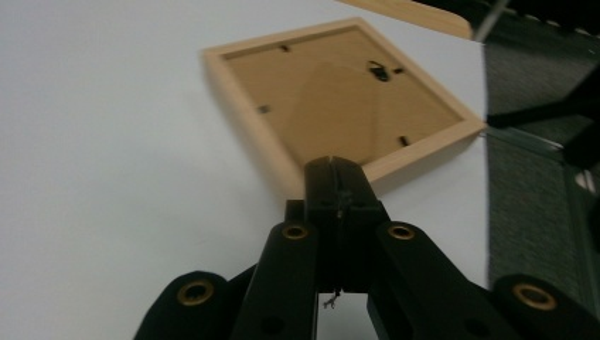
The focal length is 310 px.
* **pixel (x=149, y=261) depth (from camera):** 13.7 centimetres
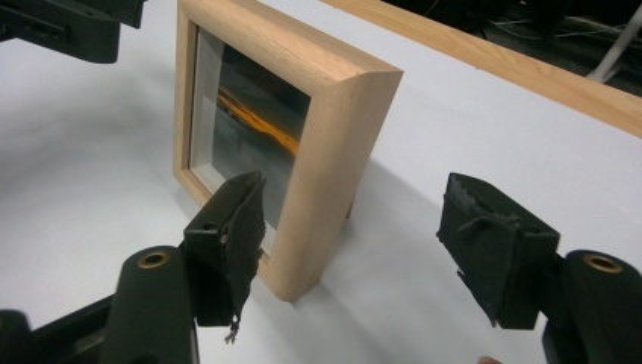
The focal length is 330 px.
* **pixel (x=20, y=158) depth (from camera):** 25.2 centimetres
